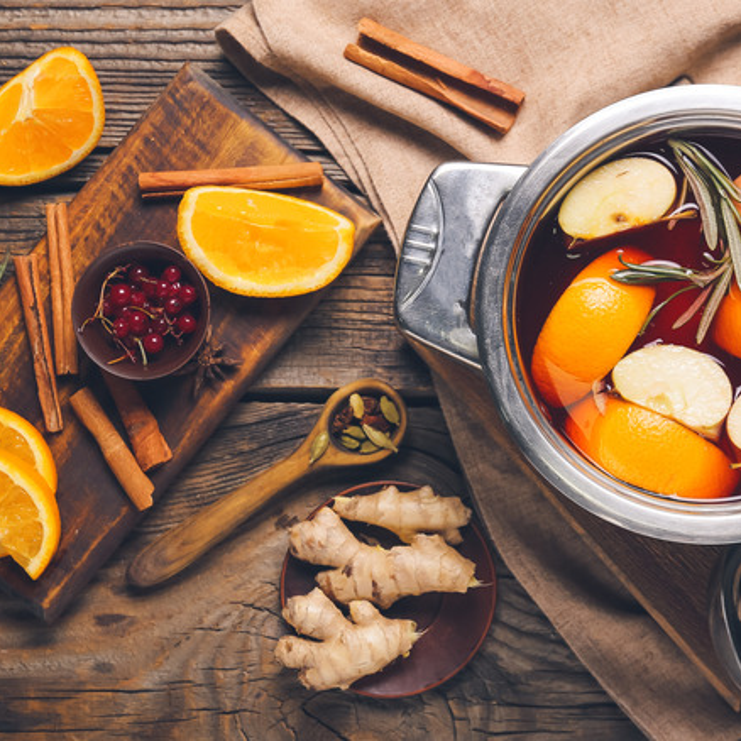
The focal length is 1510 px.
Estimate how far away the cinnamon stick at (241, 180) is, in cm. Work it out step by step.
Edges: (137, 185), (323, 174)
True size: about 8.2 cm
Apparent size = sqrt((323 - 137)^2 + (185 - 174)^2) = 186 px
Depth = focal length * true size / apparent size = 1510 * 8.2 / 186 = 66.6 cm
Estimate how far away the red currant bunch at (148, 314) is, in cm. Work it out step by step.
Edges: (84, 322), (198, 322)
True size: about 4.9 cm
Apparent size = 198 - 84 = 114 px
Depth = focal length * true size / apparent size = 1510 * 4.9 / 114 = 64.9 cm
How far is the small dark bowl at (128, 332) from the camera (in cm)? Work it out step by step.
Edges: (70, 311), (210, 311)
True size: about 6.0 cm
Apparent size = 210 - 70 = 140 px
Depth = focal length * true size / apparent size = 1510 * 6.0 / 140 = 64.7 cm
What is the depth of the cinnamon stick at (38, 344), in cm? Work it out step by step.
Edges: (23, 255), (55, 433)
True size: about 8.0 cm
Apparent size = sqrt((55 - 23)^2 + (433 - 255)^2) = 181 px
Depth = focal length * true size / apparent size = 1510 * 8.0 / 181 = 66.7 cm
